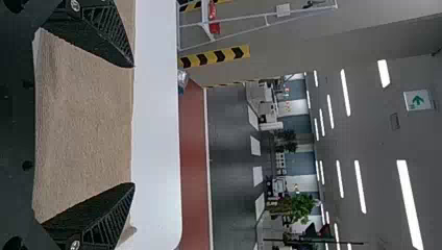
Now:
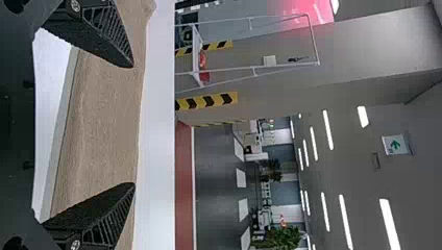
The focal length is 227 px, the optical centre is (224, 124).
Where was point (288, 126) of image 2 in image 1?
[304, 96]
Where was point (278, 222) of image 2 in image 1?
[292, 190]
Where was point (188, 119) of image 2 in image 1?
[199, 77]
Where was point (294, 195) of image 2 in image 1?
[309, 165]
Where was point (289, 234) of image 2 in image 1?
[302, 201]
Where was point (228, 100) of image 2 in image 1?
[240, 54]
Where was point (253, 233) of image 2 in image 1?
[267, 199]
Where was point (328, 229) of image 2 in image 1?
[342, 196]
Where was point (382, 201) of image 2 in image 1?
[399, 163]
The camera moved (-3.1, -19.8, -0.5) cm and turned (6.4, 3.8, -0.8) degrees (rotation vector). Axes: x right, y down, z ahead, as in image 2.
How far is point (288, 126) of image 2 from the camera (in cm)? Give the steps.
Match in image 1: (304, 96)
Lens distortion: small
With the camera's turn undone = (304, 96) rotated by (-6.4, -3.8, 0.8) degrees = (287, 123)
Shift in y = 123 − 126 = -3 px, too small to triangulate
Depth by eye ≈ 1330.6 cm
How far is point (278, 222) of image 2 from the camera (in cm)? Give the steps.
Match in image 1: (292, 190)
Lens distortion: small
With the camera's turn undone = (292, 190) rotated by (-6.4, -3.8, 0.8) degrees = (277, 218)
Shift in y = 218 − 222 = -4 px, too small to triangulate
Depth by eye ≈ 1252.1 cm
